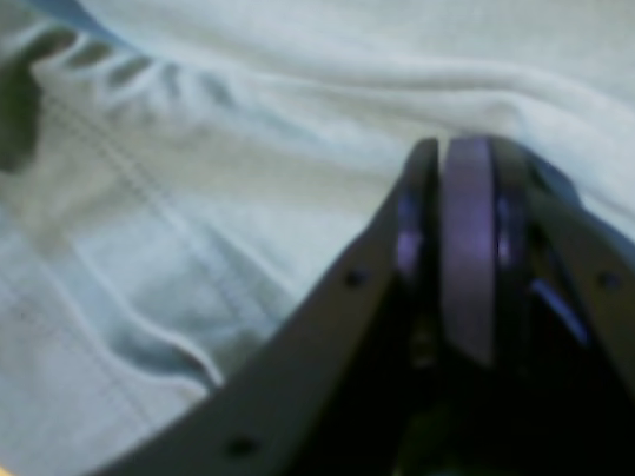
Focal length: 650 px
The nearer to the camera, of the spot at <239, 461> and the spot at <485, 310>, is the spot at <239, 461>.
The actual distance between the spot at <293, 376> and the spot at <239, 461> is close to 1.2 cm.
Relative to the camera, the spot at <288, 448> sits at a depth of 6.0 cm.
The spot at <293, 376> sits 6.9 cm from the camera.
